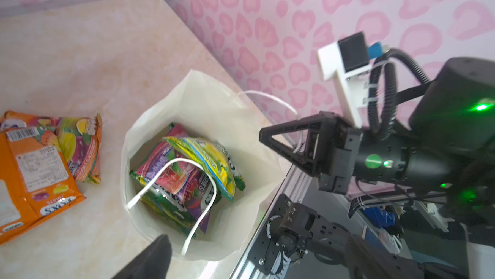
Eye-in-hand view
<question>Would a leftward sideways sweep of the gripper, in the camera's view, be the direction that could clip the fruit-printed pouch at (78, 133)?</question>
<answer>Yes.</answer>
<question>The orange pouch at (39, 191) would fall on which page of a book spread, right or left, if the image is printed as-is?</question>
<answer>Left.</answer>
<question>If a plan requires the orange pouch at (39, 191) to be right of the gripper in the camera view, is that requirement met?</question>
<answer>No.</answer>
